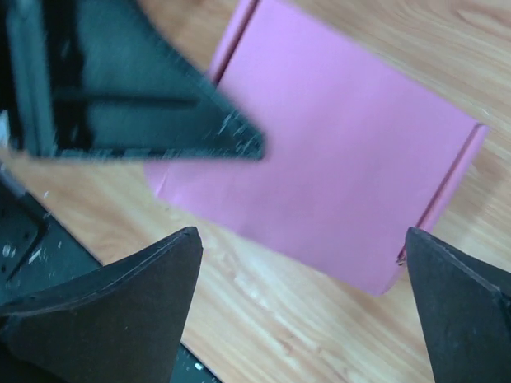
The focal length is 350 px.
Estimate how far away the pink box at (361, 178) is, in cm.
17.5
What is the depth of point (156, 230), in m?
0.32
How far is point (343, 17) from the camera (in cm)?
30.8
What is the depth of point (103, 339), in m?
0.08
